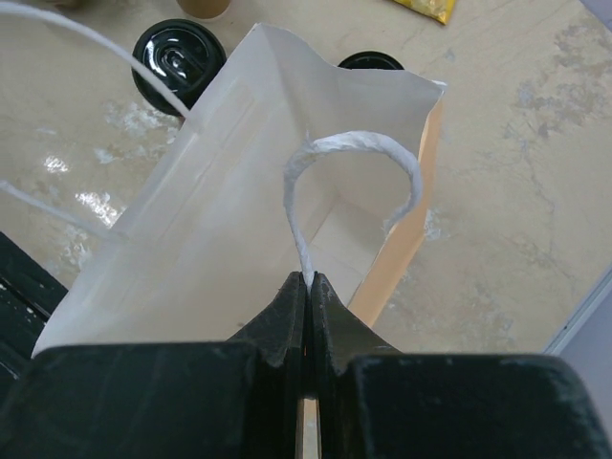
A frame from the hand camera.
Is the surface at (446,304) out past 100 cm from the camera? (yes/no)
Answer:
no
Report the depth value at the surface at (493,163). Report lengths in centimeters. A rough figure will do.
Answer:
47 cm
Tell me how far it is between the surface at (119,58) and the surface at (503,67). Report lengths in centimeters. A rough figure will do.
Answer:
47 cm
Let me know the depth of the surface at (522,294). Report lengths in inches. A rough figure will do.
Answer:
19 in
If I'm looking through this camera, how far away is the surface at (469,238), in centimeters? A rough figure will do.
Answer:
47 cm
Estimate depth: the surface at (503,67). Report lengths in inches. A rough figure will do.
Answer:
19 in
